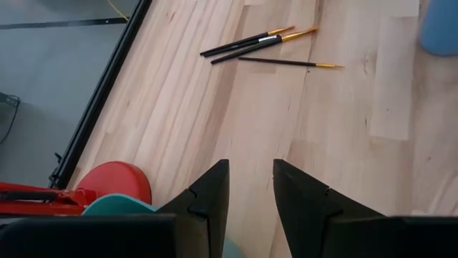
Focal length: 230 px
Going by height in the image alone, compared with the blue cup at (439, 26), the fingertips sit lower.
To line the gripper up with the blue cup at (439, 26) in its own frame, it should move 23.3 cm to the right and 7.9 cm up.
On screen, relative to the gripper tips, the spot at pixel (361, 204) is lower.
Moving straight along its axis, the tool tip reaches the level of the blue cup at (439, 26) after 19.8 cm.
